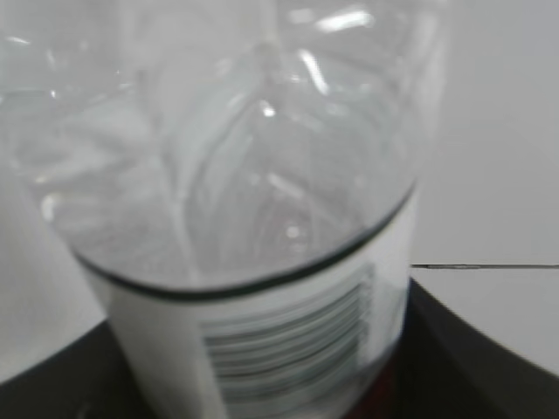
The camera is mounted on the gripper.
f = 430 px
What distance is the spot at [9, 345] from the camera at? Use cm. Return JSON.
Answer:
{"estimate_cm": 20.2}
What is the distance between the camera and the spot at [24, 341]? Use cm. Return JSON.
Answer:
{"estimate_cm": 21.2}
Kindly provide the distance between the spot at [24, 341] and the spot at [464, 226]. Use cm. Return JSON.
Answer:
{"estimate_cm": 25.9}
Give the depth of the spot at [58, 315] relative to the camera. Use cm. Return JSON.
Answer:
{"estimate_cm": 23.7}
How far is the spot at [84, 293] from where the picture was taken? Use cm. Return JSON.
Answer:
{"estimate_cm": 26.0}
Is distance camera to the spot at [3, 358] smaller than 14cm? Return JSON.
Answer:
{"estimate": false}
